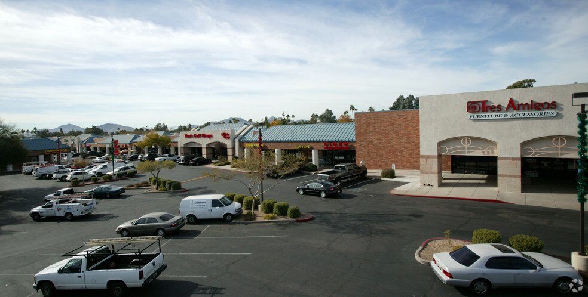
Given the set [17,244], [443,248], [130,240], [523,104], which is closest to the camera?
[130,240]

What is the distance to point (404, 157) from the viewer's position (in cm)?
3553

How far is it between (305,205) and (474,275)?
14475 mm

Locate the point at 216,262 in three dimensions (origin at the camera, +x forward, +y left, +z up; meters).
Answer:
(13.45, 3.42, -5.03)

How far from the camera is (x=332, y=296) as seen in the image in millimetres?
9883

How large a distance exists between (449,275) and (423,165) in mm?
19327

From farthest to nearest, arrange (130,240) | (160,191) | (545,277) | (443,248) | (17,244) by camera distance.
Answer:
(160,191)
(17,244)
(443,248)
(130,240)
(545,277)

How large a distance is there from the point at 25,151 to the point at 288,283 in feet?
166

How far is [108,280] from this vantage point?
34.3 ft

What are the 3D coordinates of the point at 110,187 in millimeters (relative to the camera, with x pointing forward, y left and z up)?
(31406, 18955, -4038)

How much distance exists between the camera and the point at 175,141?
2613 inches

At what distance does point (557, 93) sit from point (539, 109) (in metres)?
1.40

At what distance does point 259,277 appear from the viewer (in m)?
11.6

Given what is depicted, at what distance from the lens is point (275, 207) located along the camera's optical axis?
20422 millimetres

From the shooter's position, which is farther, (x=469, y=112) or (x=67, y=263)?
(x=469, y=112)

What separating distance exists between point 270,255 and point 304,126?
34.4 m

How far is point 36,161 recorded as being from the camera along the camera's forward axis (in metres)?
56.4

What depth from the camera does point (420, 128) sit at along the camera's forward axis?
90.6 feet

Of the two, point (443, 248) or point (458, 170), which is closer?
point (443, 248)

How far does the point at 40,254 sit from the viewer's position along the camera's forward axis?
16031 mm

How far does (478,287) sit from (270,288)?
6.75m

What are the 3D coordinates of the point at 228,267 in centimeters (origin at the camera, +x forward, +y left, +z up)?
(1273, 274, -499)

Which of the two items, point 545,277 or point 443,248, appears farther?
point 443,248
